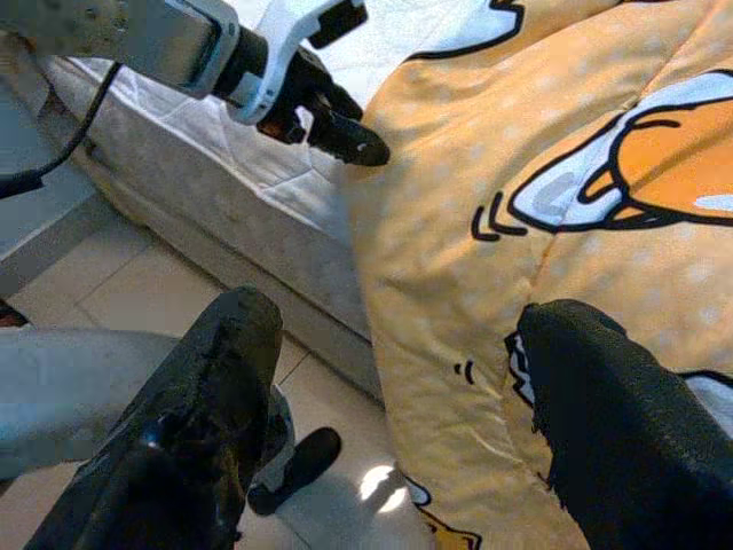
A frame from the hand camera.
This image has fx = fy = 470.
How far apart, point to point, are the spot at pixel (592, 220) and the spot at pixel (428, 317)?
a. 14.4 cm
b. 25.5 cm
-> a. 14.4 cm
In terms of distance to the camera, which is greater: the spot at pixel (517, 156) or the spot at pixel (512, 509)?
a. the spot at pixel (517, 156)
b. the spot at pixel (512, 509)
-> b. the spot at pixel (512, 509)
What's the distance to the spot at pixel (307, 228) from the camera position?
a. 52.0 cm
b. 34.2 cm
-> a. 52.0 cm
